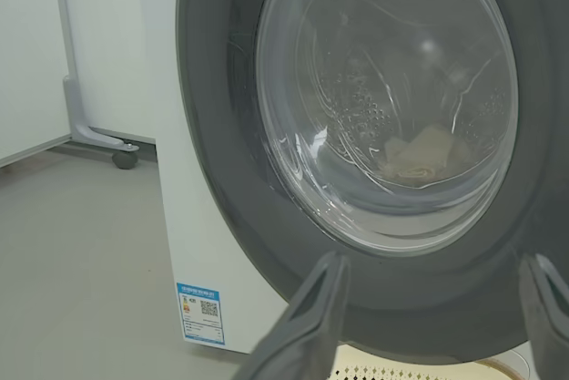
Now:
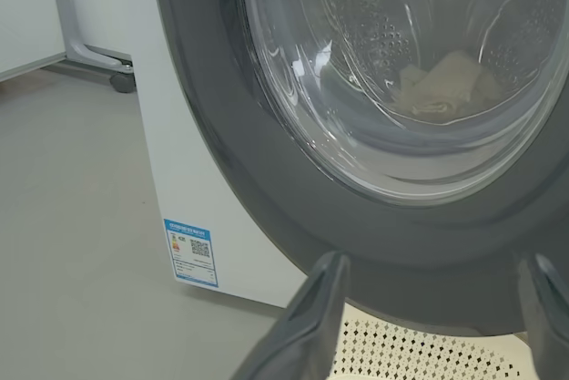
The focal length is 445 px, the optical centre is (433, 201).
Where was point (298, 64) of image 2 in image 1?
[299, 148]
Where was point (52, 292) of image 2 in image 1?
[67, 359]
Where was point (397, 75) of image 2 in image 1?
[382, 146]
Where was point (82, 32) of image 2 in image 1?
[87, 115]
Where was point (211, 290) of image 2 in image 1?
[218, 348]
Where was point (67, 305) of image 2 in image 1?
[82, 370]
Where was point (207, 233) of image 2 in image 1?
[216, 294]
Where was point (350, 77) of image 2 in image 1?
[343, 151]
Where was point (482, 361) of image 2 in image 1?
out of view
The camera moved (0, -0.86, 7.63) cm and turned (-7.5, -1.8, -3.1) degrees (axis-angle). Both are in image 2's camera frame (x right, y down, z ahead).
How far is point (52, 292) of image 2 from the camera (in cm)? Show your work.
In image 1: (67, 359)
Lens distortion: too large to triangulate
Depth by eye ≈ 58.9 cm
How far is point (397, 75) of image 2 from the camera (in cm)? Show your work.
In image 1: (382, 146)
Lens distortion: small
Corrected for the turn = (382, 146) rotated by (7.5, 1.8, 3.1) degrees = (400, 83)
Disparity in y = 83 - 75 = 8 px, too small to triangulate
Depth by eye ≈ 44.7 cm
